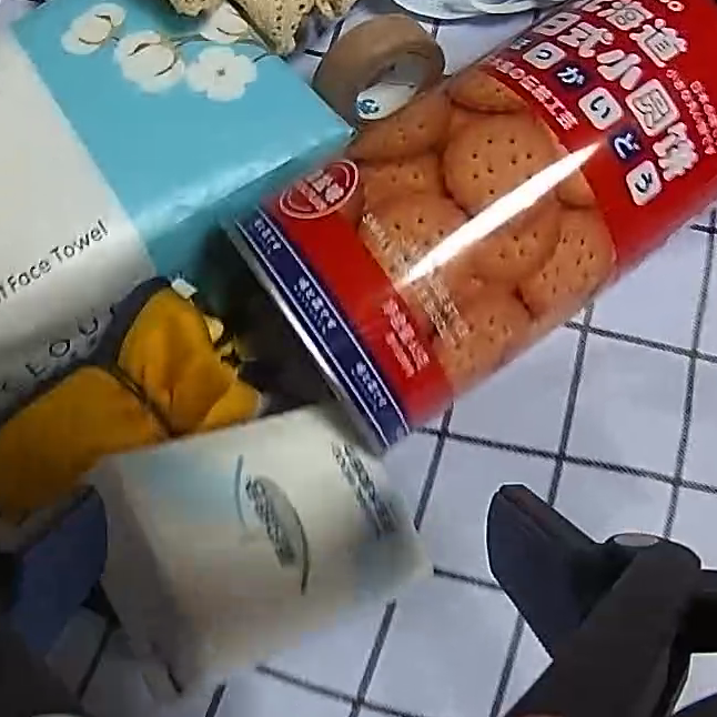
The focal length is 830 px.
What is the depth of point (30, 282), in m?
0.201
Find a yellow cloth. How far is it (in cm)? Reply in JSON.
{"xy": [33, 460], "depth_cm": 19.1}
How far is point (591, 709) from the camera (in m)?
0.064
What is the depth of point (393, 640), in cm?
20.1
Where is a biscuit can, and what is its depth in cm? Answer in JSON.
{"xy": [477, 214], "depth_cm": 17.9}
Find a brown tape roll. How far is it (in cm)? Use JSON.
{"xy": [391, 54], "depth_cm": 23.3}
